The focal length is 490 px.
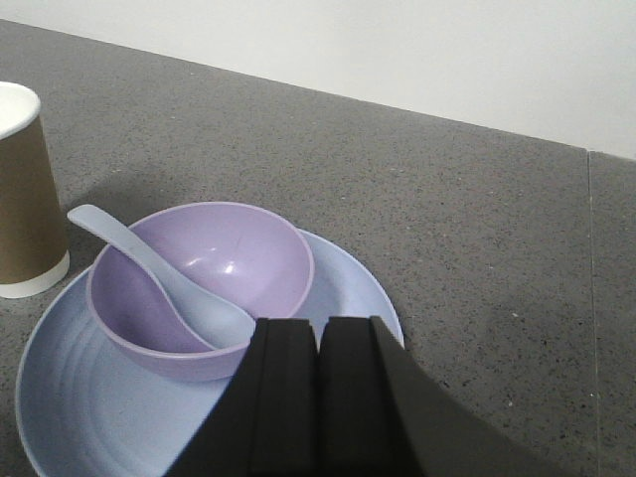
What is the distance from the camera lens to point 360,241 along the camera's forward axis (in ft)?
1.381

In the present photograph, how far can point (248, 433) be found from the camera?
74mm

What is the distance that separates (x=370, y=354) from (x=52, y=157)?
49.6 centimetres

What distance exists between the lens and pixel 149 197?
0.458m

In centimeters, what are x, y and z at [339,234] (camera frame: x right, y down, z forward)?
(2.0, 1.0, 42.8)

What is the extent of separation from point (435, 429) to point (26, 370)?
0.934 ft

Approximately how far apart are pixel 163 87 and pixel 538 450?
57.7 centimetres

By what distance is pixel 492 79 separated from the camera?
1.869 feet

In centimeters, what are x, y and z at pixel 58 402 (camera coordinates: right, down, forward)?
(-14.6, 10.2, 28.1)

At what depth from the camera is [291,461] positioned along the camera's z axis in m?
0.068

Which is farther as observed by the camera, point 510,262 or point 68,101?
point 68,101

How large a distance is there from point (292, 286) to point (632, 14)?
17.27 inches

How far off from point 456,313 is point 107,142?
1.304 feet

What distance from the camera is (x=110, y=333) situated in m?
0.263

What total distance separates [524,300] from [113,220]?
30.3 centimetres

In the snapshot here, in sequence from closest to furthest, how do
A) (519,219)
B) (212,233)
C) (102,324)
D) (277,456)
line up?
(277,456) → (102,324) → (212,233) → (519,219)

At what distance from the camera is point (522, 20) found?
1.720 feet

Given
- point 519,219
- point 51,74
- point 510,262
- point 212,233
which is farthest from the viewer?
point 51,74

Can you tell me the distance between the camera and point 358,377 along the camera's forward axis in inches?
3.64

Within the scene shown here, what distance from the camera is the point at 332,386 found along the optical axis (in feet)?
0.294

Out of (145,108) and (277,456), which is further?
(145,108)

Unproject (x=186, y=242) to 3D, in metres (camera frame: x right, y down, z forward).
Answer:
(-0.093, 0.015, 0.353)

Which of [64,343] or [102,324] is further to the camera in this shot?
[64,343]
